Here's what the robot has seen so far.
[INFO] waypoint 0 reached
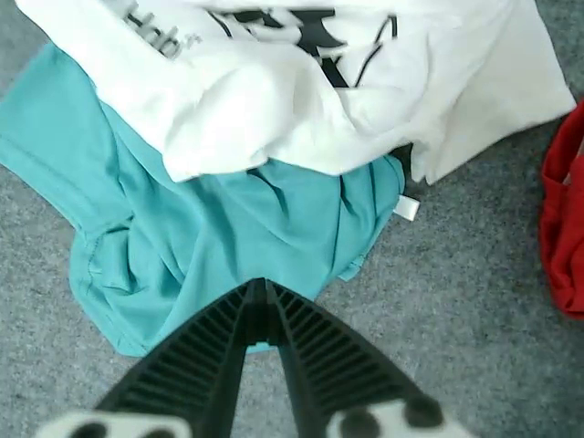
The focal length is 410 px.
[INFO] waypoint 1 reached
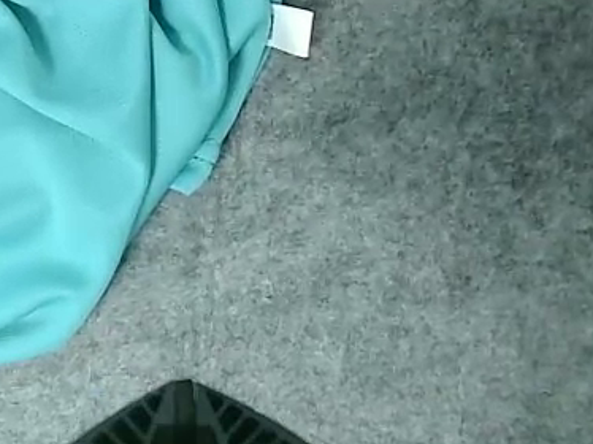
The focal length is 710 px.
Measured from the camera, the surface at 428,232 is 22.0 cm away.
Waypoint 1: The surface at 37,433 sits 22.8 cm from the camera.
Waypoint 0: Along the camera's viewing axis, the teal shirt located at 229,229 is 24.3 cm out.
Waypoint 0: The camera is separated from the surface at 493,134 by 22.0 cm.
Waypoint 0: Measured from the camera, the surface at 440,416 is 7.4 cm away.
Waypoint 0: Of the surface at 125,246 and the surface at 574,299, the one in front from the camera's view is the surface at 574,299.
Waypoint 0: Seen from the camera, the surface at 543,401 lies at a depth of 25.1 cm.
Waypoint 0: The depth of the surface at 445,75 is 21.1 cm.
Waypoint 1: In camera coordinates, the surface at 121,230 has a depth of 20.4 cm.
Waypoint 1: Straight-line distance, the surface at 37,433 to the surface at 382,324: 11.9 cm.
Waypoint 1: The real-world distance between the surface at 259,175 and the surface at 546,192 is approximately 8.4 cm.
